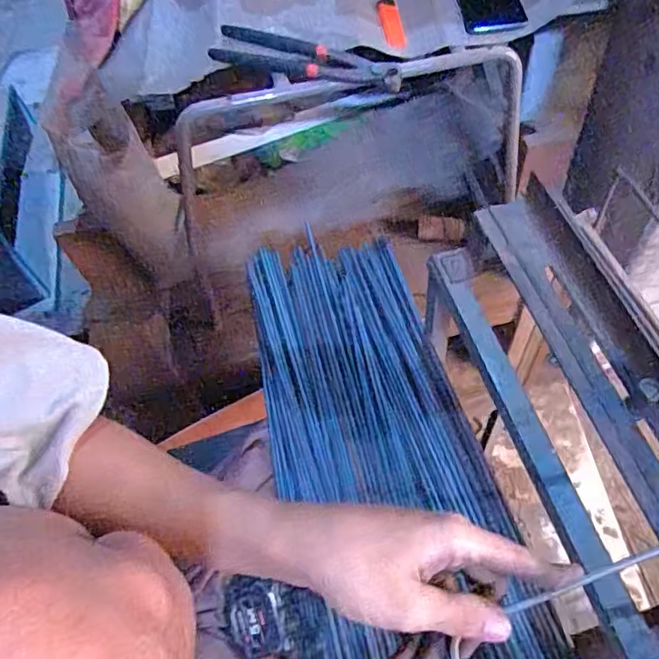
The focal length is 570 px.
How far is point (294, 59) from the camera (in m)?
0.637
